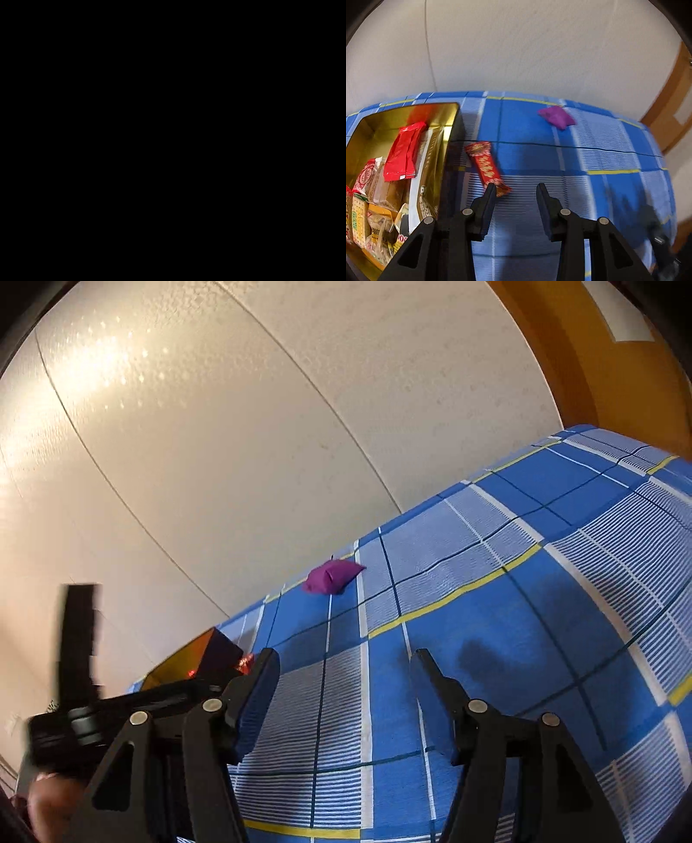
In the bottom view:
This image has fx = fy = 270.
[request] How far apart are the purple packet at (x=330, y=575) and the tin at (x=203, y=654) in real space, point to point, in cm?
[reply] 18.2
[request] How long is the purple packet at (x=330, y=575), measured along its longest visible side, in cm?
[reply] 5.6
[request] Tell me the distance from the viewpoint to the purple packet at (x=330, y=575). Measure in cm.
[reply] 29.5
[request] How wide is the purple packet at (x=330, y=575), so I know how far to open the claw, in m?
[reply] 0.040
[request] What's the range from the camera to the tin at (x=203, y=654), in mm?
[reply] 280
